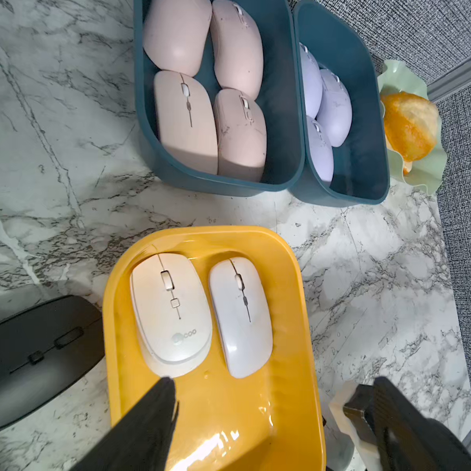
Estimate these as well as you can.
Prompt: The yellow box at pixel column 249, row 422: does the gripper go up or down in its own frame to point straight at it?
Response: down

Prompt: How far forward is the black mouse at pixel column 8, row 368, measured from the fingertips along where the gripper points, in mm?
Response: 44

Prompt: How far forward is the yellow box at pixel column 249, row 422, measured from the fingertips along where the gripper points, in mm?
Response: 98

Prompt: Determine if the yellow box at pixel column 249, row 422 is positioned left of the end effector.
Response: Yes

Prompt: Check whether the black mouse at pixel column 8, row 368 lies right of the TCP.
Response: No

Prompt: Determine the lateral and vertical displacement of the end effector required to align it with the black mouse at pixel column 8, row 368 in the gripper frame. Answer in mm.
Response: left: 154 / down: 45

